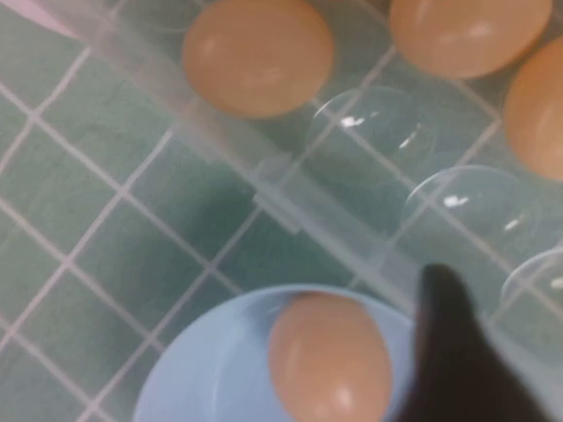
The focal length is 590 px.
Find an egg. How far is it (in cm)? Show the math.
Location: (329, 361)
Edge pixels: (269, 357), (389, 357)
Size in pixels = 389 − 269 = 120 px
Real size ≈ 4.2 cm
Distance from the camera = focal length × real size ÷ size in pixels = 590 × 4.2 ÷ 120 = 20.6 cm
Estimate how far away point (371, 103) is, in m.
0.232
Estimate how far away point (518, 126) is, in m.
0.190
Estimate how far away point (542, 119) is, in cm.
18.3
